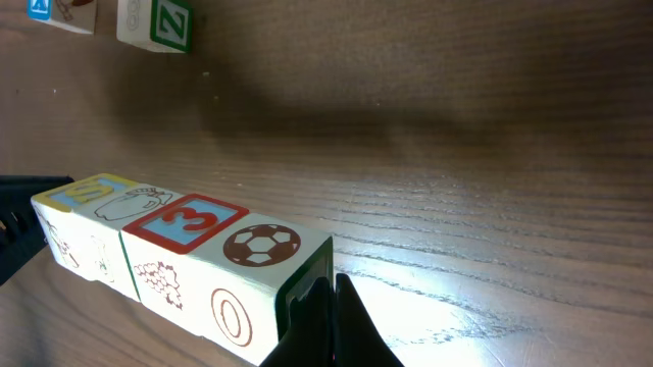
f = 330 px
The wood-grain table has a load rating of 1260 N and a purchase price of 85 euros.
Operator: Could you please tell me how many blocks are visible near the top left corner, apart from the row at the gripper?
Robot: There are two blocks near the top left corner.
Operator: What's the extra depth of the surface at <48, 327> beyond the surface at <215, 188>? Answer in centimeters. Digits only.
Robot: 10.6
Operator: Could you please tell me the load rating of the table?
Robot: The table's load rating is 1260 N.
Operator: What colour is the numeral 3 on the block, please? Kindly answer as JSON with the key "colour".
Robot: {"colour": "red"}
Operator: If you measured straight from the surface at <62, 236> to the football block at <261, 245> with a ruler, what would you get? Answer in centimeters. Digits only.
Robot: 9.0
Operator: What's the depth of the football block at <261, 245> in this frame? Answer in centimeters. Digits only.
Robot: 9.8
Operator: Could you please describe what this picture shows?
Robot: A row of printed toy blocks is between the dark fingers of a gripper above a brown wood-grain surface, with more blocks partly in view at the top left.
